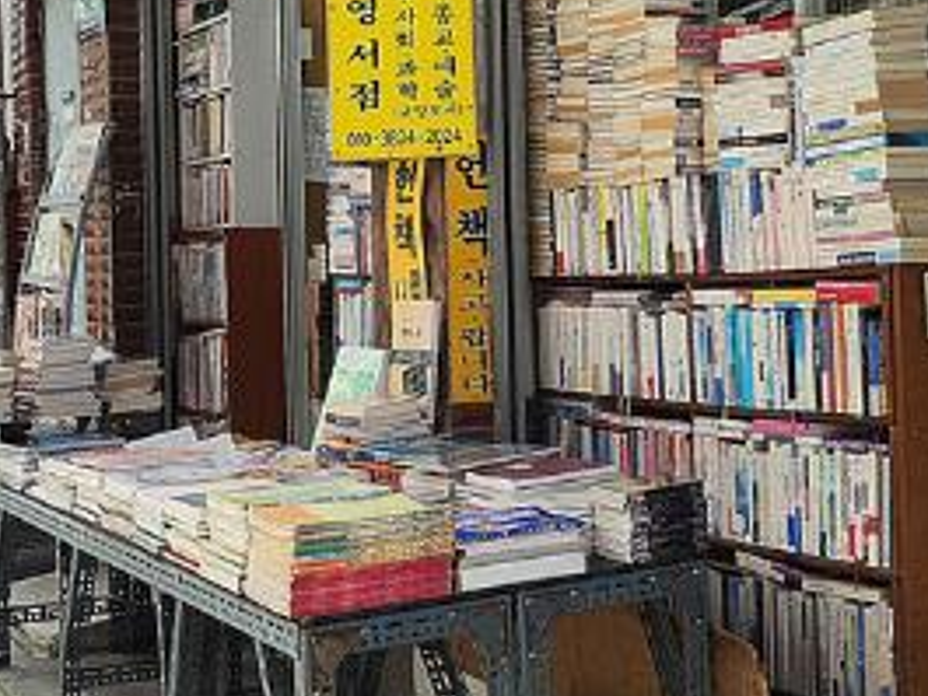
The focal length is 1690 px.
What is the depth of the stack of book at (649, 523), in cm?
358.5
